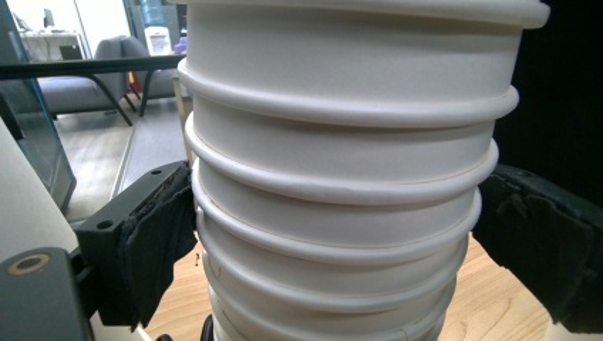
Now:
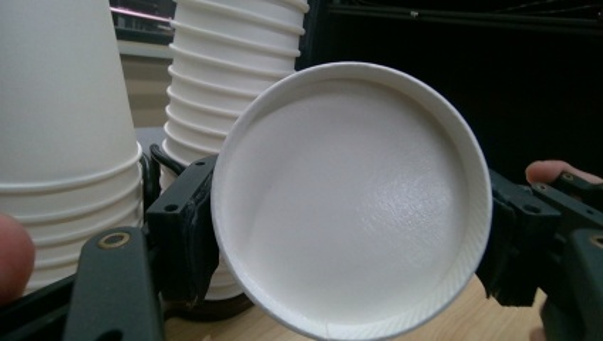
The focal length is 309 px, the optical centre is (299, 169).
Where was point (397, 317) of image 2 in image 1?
out of view
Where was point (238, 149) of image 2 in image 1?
moved
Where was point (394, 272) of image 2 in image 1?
out of view
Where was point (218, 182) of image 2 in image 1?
moved
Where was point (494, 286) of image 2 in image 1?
on the gripper
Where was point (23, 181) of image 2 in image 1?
out of view
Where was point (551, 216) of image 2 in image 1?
on the gripper
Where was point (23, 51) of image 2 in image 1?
out of view
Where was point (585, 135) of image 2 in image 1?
out of view
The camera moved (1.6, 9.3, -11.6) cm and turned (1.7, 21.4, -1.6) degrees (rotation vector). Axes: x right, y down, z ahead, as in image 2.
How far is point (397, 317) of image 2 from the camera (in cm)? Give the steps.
Same point in image 1: out of view, so can't triangulate
Depth by eye ≈ 7.7 cm
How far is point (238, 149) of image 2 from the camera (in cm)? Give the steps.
Same point in image 1: it moved, so can't triangulate
Depth by eye ≈ 8.2 cm
